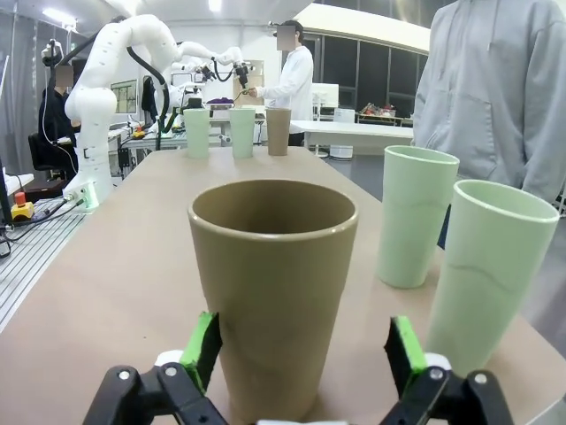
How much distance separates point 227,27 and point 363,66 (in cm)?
229.0

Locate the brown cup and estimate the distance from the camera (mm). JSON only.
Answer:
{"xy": [273, 282], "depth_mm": 115}

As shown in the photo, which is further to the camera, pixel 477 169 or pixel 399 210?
pixel 477 169

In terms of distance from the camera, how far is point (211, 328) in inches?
4.85

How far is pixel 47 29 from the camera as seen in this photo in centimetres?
301.9

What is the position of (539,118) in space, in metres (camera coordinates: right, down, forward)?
(0.532, -0.210, 0.468)

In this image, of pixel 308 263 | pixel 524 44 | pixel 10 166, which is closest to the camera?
pixel 308 263

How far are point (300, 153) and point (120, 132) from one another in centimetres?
194.4

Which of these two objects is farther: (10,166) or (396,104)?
(396,104)

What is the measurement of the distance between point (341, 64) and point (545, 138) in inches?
194.12

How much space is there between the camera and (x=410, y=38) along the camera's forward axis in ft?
15.23

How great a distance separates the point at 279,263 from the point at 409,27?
606.4cm

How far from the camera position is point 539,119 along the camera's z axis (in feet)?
1.54

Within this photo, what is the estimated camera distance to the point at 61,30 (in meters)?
3.37

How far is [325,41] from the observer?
15.005 ft

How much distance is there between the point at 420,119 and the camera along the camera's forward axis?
2.739 feet

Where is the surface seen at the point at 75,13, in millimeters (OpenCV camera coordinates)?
(-2816, -2945, 3230)

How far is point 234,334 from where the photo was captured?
13.4 centimetres
